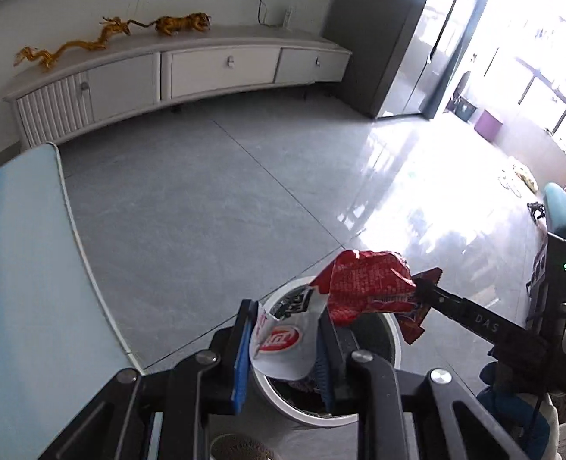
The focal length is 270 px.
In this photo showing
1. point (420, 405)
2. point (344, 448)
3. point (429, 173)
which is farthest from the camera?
point (429, 173)

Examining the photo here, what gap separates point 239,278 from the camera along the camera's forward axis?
27.69 inches

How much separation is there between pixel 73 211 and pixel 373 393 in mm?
972

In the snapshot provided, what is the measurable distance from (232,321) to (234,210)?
36.7cm

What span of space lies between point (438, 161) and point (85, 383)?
1907mm

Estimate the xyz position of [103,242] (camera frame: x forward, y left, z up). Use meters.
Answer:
(0.657, 0.536, -0.035)

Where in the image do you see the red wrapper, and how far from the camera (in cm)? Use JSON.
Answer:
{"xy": [365, 292], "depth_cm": 13.3}

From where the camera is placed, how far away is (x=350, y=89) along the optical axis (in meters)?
1.57

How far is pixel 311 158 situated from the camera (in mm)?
1130

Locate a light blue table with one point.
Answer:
(7, 292)

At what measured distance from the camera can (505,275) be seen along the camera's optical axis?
101.2 centimetres

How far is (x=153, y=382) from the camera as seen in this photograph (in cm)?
6.6

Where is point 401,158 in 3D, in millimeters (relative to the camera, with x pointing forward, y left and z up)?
(1367, -676, 412)

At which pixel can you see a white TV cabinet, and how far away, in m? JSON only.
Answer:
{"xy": [200, 72], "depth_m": 0.962}

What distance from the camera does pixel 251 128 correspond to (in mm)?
1178

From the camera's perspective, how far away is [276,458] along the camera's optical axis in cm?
40.7

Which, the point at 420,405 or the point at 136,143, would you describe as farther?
the point at 136,143

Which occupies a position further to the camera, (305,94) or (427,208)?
(305,94)

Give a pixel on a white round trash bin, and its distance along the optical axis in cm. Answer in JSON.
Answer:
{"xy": [390, 348], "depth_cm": 39.2}

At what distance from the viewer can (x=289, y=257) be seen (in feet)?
2.57

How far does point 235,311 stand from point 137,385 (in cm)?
60.8
